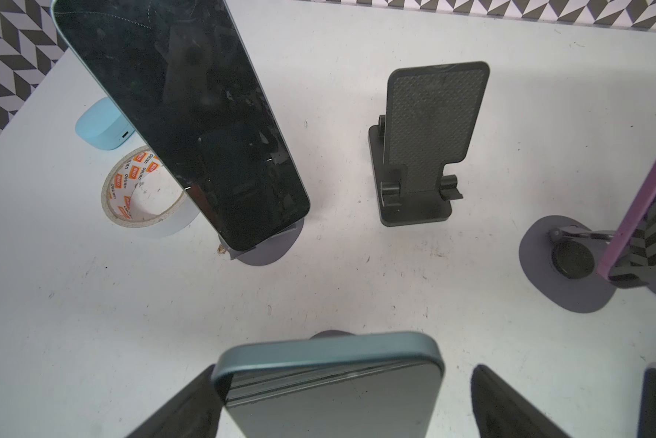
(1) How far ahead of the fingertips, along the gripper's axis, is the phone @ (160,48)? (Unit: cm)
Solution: Something like 9.0 cm.
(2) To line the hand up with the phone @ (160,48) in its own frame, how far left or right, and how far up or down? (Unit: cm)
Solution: The alignment correction needed for the phone @ (160,48) in the end effector's frame is 8.9 cm to the left and 11.1 cm up.
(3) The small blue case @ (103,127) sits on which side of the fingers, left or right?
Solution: Easy: left.
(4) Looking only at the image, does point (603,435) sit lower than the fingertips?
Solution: Yes.
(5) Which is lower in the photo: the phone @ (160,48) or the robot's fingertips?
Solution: The robot's fingertips are lower in the photo.
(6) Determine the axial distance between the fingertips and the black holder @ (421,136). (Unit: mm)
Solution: About 148 mm.
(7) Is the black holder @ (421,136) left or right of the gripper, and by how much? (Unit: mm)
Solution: 67 mm to the right to line up with the black holder @ (421,136).
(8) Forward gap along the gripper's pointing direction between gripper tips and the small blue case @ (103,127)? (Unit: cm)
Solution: 24.2 cm.
